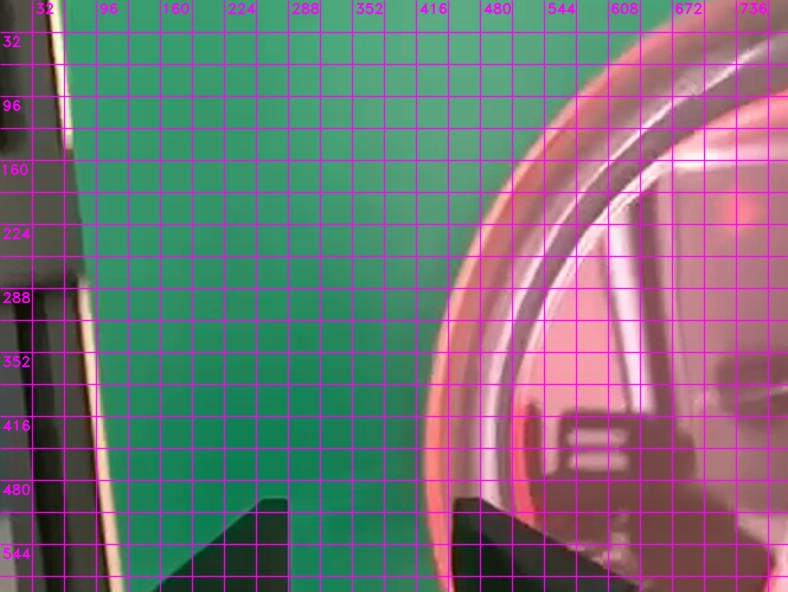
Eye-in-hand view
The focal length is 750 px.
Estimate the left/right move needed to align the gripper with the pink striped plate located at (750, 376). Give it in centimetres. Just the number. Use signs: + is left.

-7.5

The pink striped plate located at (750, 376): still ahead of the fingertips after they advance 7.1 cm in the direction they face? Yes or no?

no

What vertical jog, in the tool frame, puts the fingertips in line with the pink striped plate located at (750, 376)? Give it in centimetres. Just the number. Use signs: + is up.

1.1

